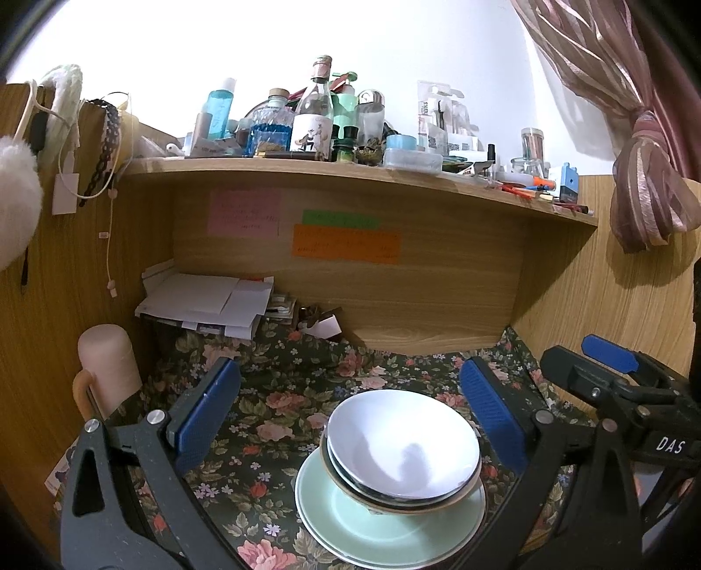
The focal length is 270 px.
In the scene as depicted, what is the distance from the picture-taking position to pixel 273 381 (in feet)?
1.335

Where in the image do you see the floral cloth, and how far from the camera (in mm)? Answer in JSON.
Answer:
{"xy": [280, 395], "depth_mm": 375}

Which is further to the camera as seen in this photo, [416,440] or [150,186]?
[150,186]

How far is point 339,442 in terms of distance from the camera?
208 millimetres

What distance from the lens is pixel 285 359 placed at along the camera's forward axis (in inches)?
15.66

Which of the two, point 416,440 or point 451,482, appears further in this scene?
point 416,440

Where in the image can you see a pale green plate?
(351, 521)

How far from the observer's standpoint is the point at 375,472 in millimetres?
201

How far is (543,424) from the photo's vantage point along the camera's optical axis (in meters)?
0.057

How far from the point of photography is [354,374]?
47.5 cm

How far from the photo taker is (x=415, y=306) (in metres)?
0.536

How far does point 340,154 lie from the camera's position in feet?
0.999

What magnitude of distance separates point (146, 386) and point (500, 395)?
383 mm

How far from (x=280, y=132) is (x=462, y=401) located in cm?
48.2

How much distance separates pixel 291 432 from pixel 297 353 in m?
0.130

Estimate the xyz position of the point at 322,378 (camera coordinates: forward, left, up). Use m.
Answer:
(0.436, 0.049, -0.162)

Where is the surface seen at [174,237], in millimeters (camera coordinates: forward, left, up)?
(450, 354, 91)

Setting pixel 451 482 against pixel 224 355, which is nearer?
pixel 451 482

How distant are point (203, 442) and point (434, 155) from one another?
28.7 cm
